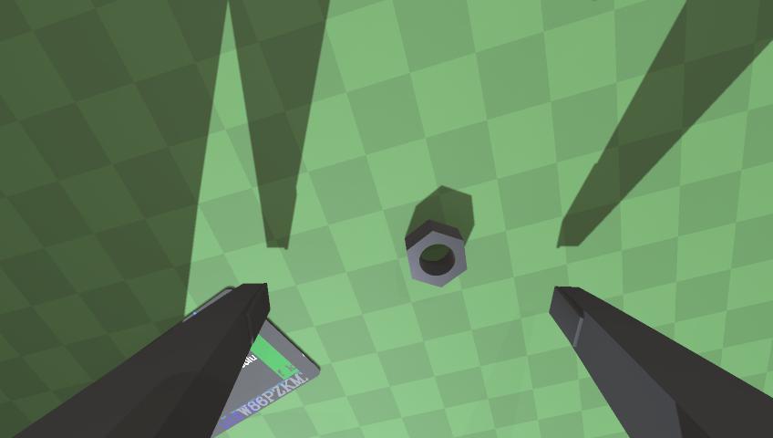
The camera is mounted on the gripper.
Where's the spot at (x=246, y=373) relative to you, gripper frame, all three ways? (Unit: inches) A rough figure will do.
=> left: 3 inches; down: 2 inches; forward: 1 inch
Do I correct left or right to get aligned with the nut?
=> right
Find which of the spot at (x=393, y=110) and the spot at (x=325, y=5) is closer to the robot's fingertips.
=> the spot at (x=393, y=110)
